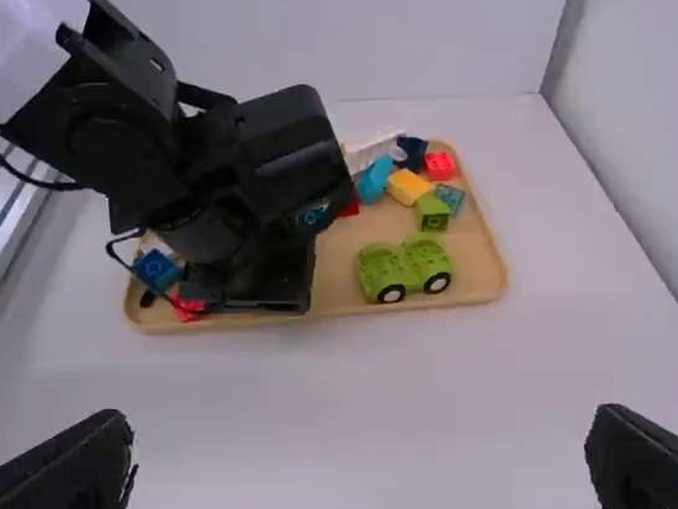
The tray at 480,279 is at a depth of 493 millimetres.
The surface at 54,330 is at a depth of 462 millimetres.
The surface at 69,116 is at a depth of 213 millimetres.
